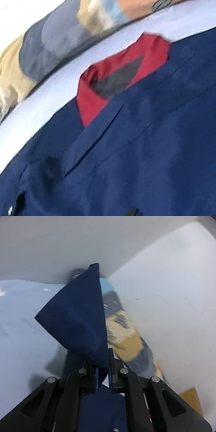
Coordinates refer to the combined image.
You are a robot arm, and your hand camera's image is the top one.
Between point 119,123 and point 174,153, the one more in the foreground is point 174,153.
Along the viewing axis, point 214,23 lies beyond the navy jacket located at 207,156 by 152 millimetres.
The vector from the navy jacket located at 207,156 to point 192,28 has a length of 255 millimetres.
Behind point 35,211, at a greater camera distance, sits point 192,28, by 75 millimetres.
The range from the camera to point 1,211 is 382 millimetres.
